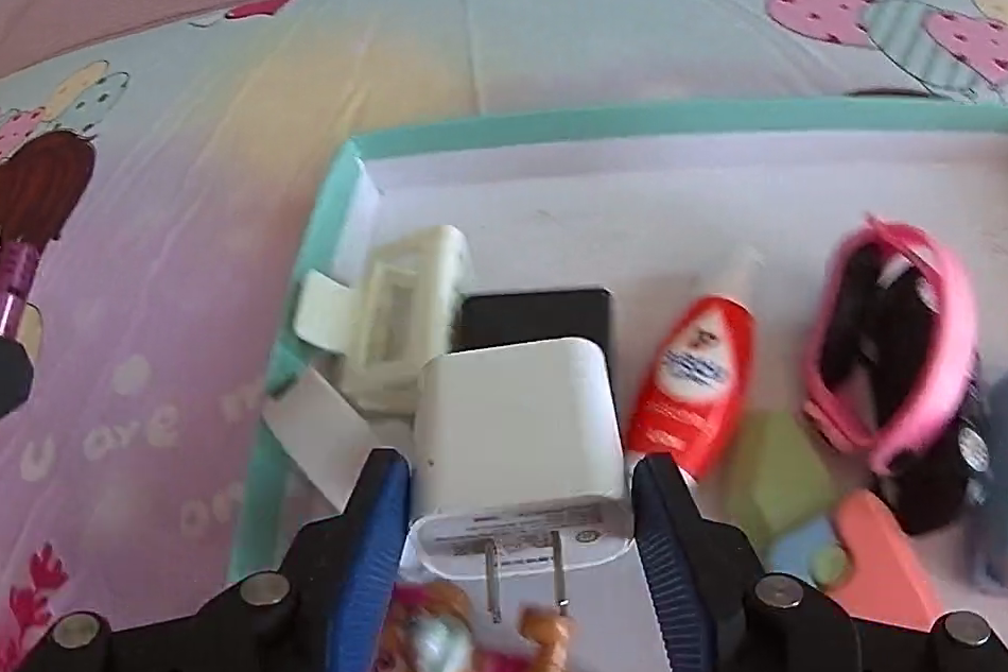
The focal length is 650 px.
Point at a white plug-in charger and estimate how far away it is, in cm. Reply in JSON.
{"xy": [516, 429], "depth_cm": 12.4}
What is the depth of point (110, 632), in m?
0.067
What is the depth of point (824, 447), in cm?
16.3
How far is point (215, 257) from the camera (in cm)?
25.2
